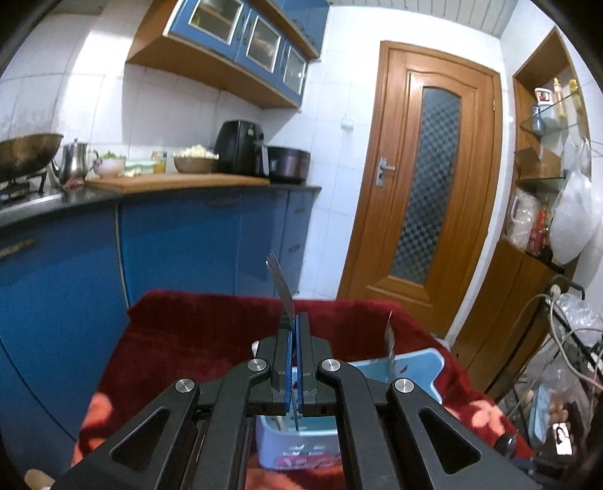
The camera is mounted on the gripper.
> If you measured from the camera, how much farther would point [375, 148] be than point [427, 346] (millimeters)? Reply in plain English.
By about 888 mm.
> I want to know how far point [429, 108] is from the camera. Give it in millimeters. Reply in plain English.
I'd estimate 1041 mm.
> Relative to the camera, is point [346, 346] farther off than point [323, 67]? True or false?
false
